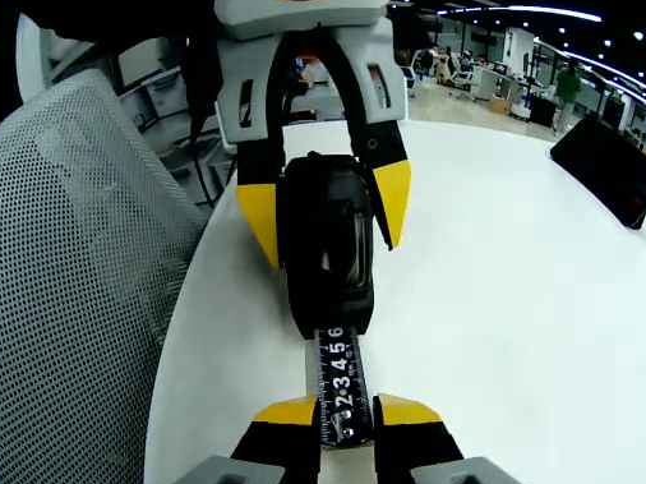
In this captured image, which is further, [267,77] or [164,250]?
[164,250]

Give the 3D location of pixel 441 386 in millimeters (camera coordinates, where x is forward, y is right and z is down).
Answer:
(123, 64, 78)

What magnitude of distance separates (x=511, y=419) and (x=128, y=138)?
34.1 cm

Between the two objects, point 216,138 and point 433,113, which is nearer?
point 216,138

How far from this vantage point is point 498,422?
100mm

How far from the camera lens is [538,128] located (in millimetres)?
2851

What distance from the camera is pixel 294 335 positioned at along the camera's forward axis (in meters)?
0.157

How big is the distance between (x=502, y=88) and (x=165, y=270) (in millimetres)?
4868

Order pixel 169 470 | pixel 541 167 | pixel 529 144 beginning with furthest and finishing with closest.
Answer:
pixel 529 144 > pixel 541 167 > pixel 169 470

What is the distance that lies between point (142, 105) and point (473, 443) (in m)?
1.604

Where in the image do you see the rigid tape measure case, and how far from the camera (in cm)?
(327, 245), 12.4 cm

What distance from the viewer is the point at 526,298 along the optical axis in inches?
6.22

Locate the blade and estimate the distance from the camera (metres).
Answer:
(341, 370), 0.118 metres

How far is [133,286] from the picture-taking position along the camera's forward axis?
171mm

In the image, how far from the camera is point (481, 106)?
10.864 feet

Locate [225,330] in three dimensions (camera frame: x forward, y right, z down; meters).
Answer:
(0.162, -0.065, 0.056)

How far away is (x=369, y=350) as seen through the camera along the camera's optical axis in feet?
0.476

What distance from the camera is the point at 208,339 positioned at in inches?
6.21

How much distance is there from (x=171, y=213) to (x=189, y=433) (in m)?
0.187
